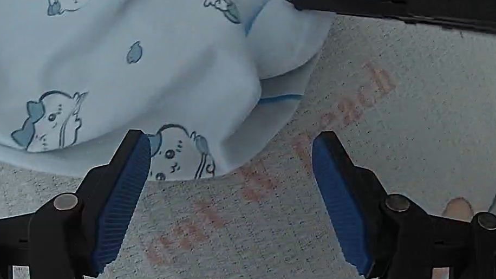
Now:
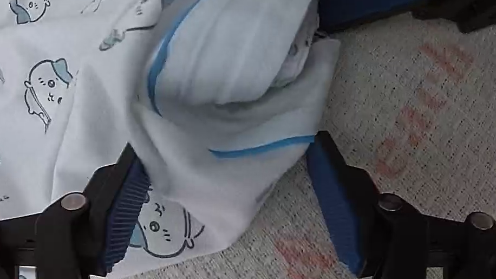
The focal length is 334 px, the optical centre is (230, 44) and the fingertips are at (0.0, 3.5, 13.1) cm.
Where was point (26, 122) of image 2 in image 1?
out of view
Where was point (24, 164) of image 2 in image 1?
[14, 38]
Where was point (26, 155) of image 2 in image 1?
[19, 30]
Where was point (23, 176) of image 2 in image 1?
[9, 50]
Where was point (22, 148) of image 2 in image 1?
[17, 21]
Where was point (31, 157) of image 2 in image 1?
[26, 34]
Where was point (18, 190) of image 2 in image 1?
out of view
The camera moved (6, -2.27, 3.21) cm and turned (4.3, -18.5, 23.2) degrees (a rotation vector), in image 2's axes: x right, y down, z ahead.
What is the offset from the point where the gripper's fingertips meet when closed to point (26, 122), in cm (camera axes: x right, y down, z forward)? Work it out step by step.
Match in image 1: out of view, so can't triangulate
Estimated depth ≈ 15.7 cm
Right of the camera ≈ -11.4 cm
Down from the camera ≈ 4.3 cm
Offset = (right, down, depth) − fingertips = (-11.4, 4.3, 15.7) − (0.0, 3.5, 13.1) = (-11.4, 0.8, 2.6) cm
Would the fingertips close on that exact spot? no
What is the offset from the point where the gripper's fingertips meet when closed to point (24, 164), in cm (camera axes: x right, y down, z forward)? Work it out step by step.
Match in image 1: (14, 38)
Lens distortion: too large to triangulate
Estimated depth ≈ 14.4 cm
Right of the camera ≈ -10.9 cm
Down from the camera ≈ 6.3 cm
Offset = (right, down, depth) − fingertips = (-10.9, 6.3, 14.4) − (0.0, 3.5, 13.1) = (-10.9, 2.8, 1.3) cm
Would the fingertips close on that exact spot? no
